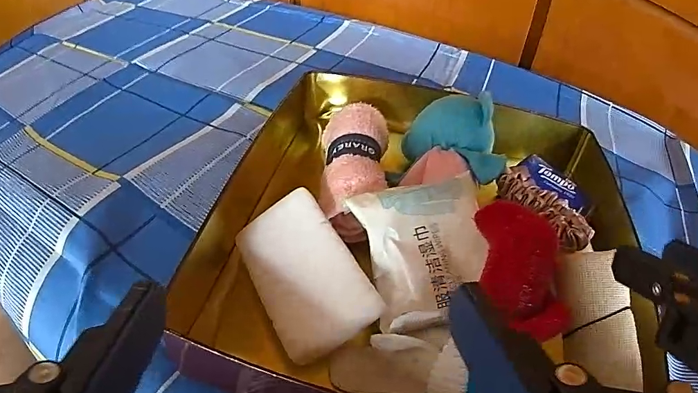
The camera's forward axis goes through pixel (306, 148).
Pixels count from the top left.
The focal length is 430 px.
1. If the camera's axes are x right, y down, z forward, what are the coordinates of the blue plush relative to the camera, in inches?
(4.2, -1.2, 11.4)
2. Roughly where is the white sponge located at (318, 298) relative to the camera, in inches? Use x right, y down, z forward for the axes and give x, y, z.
(0.2, 2.7, 8.5)
